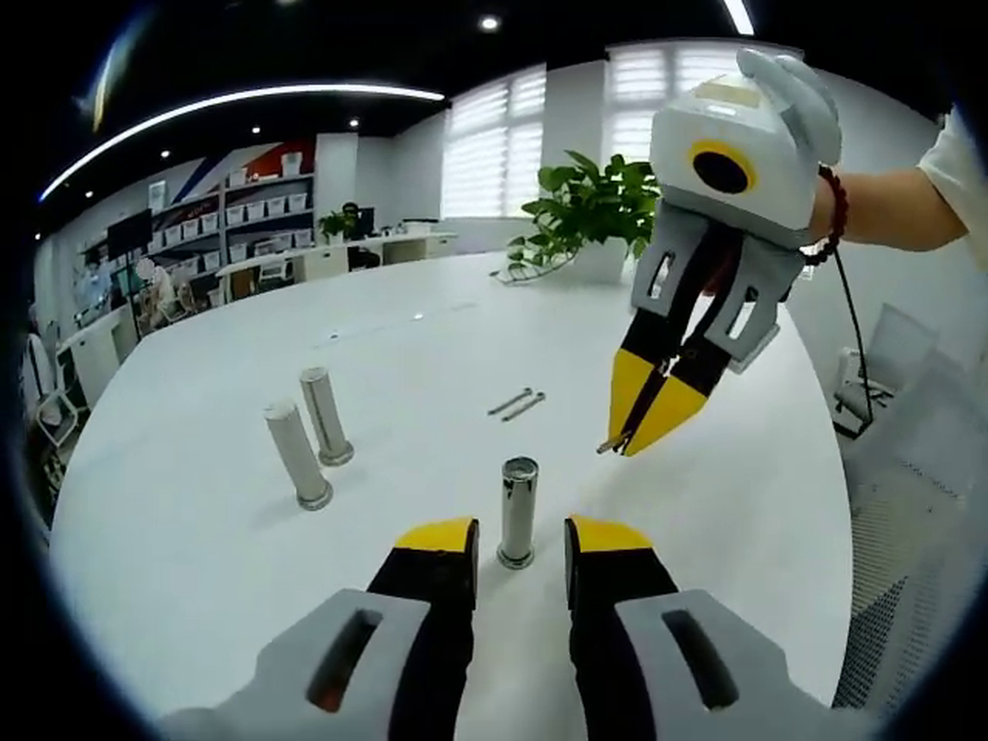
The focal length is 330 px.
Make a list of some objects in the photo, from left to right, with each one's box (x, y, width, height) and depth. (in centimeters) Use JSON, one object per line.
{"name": "silver metal cylinder", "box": [266, 400, 66, 109], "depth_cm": 13.3}
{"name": "white storage bin", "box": [267, 196, 19, 20], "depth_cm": 338.4}
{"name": "white storage bin", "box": [281, 151, 22, 27], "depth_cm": 321.8}
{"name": "white storage bin", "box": [289, 193, 20, 20], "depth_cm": 360.2}
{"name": "silver metal cylinder", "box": [299, 367, 55, 99], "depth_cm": 19.1}
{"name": "white window blind", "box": [442, 68, 103, 151], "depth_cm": 304.1}
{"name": "silver metal cylinder", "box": [497, 457, 42, 113], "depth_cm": 13.7}
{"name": "green potted plant", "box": [508, 151, 151, 132], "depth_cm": 70.9}

